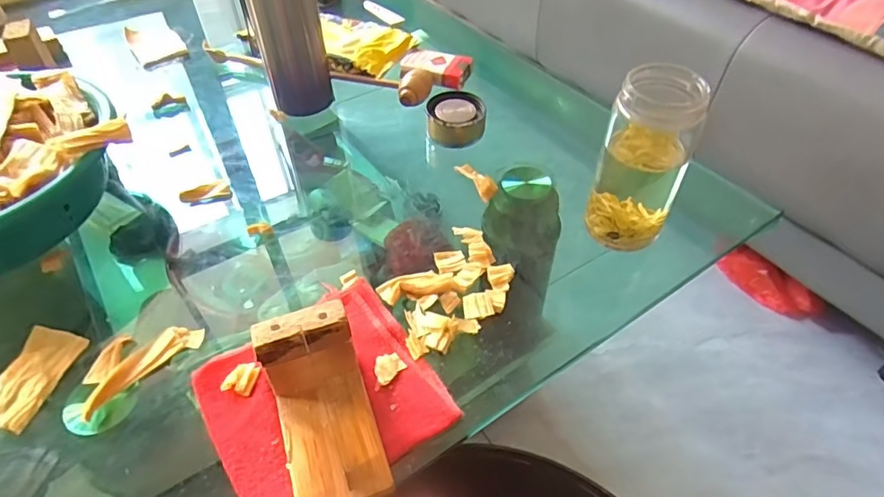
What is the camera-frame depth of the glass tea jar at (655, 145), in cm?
44.3
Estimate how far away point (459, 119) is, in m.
0.581
